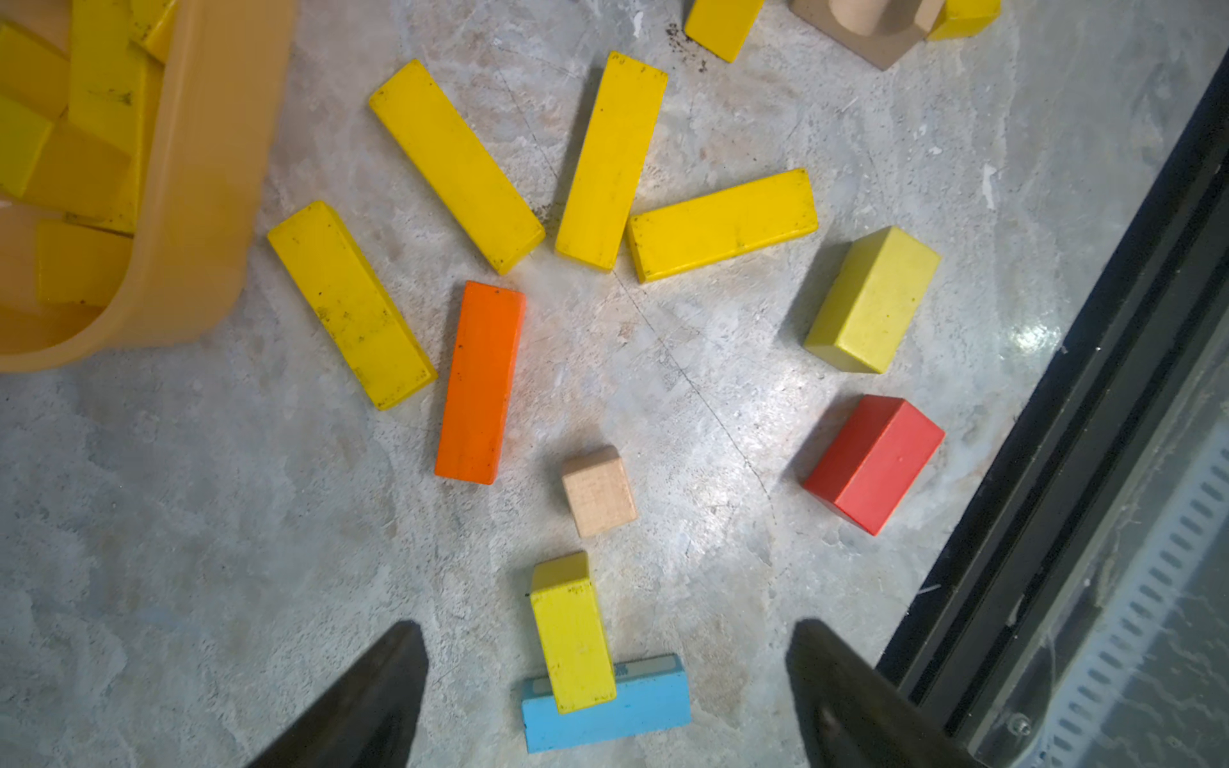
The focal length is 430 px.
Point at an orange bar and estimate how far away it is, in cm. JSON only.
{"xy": [493, 308], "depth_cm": 20.3}
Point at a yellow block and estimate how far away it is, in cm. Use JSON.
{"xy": [411, 105], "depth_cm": 19.4}
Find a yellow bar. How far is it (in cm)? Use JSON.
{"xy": [740, 219], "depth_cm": 20.9}
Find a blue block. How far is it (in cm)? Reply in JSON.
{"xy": [650, 705], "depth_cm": 21.9}
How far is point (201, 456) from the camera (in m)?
0.210
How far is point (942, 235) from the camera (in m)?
0.232
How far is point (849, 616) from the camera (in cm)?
24.1
